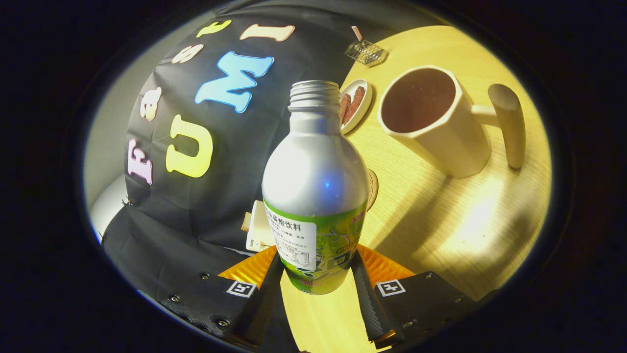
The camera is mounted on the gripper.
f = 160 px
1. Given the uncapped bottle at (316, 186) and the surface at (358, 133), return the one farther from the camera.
the surface at (358, 133)
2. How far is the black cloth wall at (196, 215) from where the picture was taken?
66.4 cm
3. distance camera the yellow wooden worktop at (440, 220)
14.5 cm
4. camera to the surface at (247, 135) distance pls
59.9 cm
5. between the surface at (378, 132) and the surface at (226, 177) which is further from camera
the surface at (226, 177)
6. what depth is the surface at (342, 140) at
7.9 cm
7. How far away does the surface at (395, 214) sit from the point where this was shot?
21.3 cm
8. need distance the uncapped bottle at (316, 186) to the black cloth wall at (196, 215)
91.1 cm
